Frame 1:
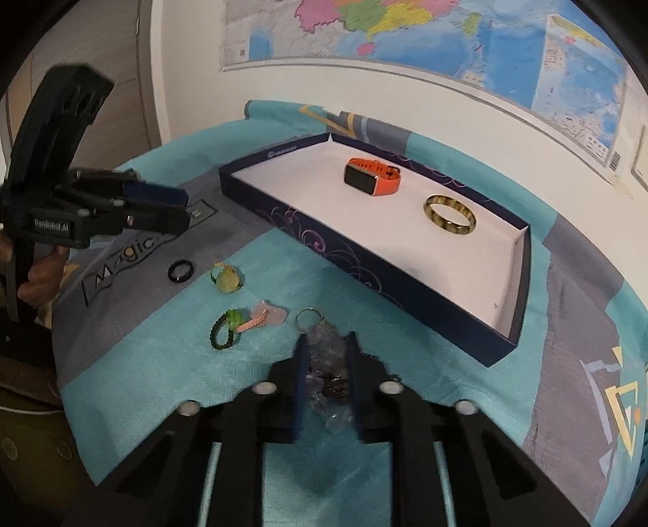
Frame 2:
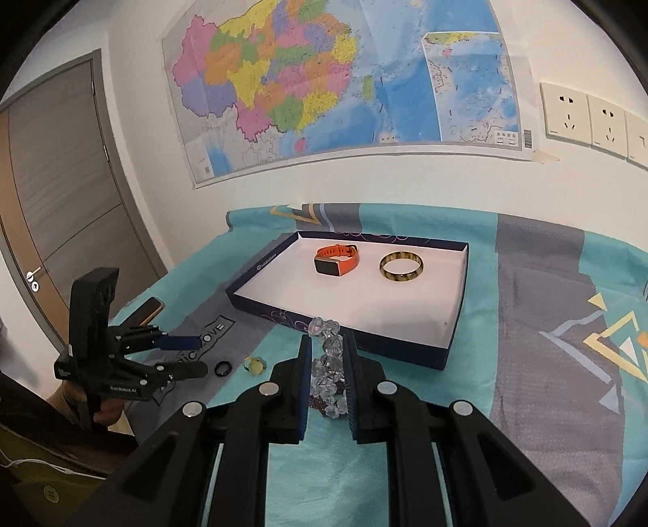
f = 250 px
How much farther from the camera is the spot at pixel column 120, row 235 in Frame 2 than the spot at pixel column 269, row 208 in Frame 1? 0.851 meters
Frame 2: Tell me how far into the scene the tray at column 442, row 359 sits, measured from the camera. 0.188 meters
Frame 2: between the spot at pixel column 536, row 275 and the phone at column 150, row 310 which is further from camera The phone at column 150, row 310
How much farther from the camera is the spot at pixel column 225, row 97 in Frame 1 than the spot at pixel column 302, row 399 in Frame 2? 0.492 meters
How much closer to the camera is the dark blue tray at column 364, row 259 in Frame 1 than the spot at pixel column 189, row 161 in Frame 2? 0.530 meters
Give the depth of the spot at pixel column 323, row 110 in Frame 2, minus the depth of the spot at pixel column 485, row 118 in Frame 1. 0.143 meters
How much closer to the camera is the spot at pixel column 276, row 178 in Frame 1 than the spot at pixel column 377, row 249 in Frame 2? 0.109 meters
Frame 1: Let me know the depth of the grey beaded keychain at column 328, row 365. 0.123 meters
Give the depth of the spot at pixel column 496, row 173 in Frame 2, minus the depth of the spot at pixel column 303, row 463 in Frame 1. 0.195 meters
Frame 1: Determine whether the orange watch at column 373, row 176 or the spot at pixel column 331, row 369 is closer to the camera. The spot at pixel column 331, row 369
